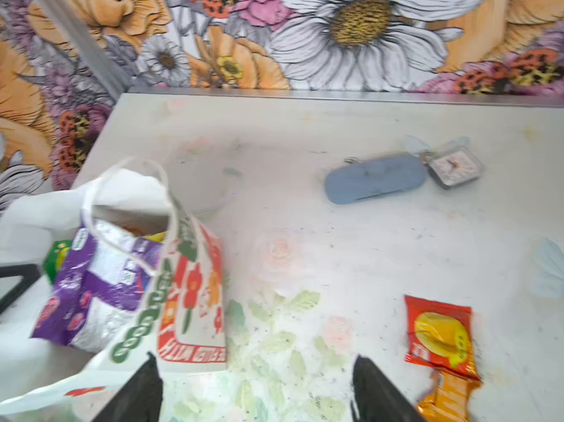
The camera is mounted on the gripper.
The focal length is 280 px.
For the fingertips to be even with the grey-blue case at (375, 178), the arm must advance 14.6 inches.
Aligning the TCP with the grey-blue case at (375, 178) requires a shift to the right.
